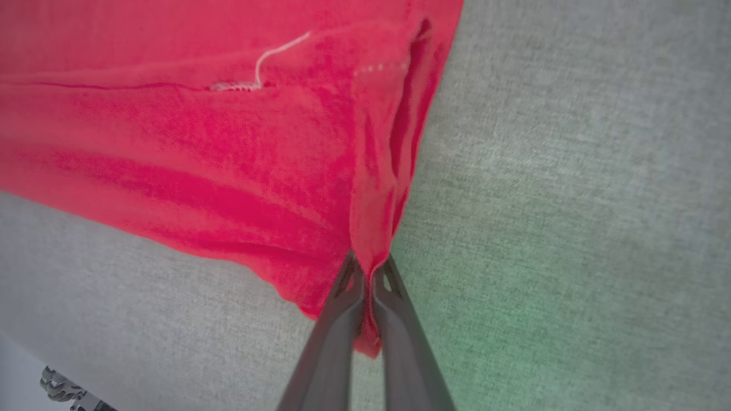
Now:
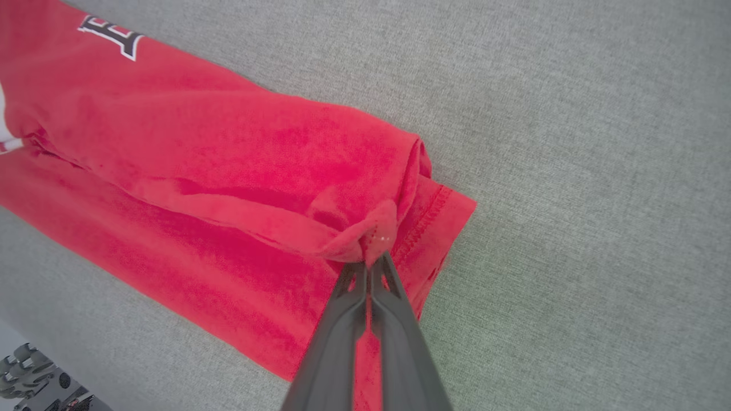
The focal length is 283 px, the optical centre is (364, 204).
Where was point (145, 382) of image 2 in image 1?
[109, 381]
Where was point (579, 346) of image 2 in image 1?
[659, 263]
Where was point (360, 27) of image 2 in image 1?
out of view
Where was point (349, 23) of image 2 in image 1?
out of view
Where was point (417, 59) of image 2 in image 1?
out of view
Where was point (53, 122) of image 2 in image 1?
out of view
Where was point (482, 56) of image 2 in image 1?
out of view
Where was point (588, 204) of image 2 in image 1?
[653, 36]
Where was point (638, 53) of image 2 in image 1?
out of view
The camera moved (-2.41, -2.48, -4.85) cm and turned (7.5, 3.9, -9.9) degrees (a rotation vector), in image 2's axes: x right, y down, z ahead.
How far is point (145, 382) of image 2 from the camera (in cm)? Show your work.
Match in image 1: (109, 381)
Lens distortion: too large to triangulate
Depth by eye ≈ 17.0 cm
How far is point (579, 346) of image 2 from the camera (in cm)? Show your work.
Match in image 1: (659, 263)
Lens distortion: too large to triangulate
Depth by eye ≈ 13.4 cm
